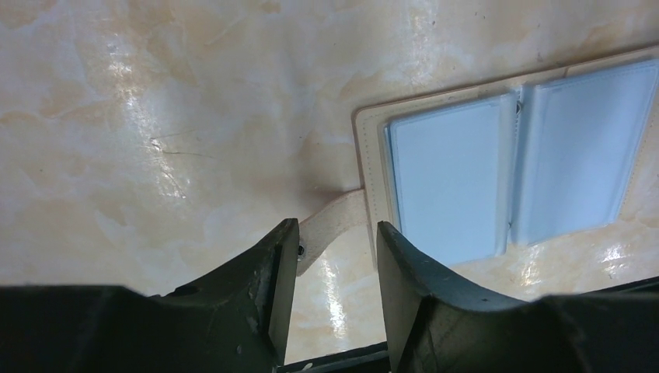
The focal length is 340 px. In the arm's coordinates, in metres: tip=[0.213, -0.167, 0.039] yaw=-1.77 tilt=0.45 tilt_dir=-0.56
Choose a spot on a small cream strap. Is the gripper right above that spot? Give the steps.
Small cream strap: pixel (342, 214)
Going straight down, the gripper lands at: (325, 201)
Offset right in the picture ≈ 0.008 m
Offset up in the picture ≈ -0.009 m
Picture right, in the arm's axes = (cos(yaw), sin(yaw)) = (cos(-1.77), sin(-1.77)) = (-0.198, -0.980)
Picture up, in the arm's axes = (-sin(yaw), cos(yaw)) = (0.980, -0.198)
Move = offset right · picture right + offset up · picture up = 0.008 · (-0.198, -0.980) + (-0.009) · (0.980, -0.198) = (-0.010, -0.006) m
Target = tip + move = (0.213, -0.167) + (-0.010, -0.006) = (0.203, -0.173) m
Distance to move = √((-0.010)² + (-0.006)²) = 0.012 m
Lined up (within 0.02 m)? 0.012 < 0.02, so yes
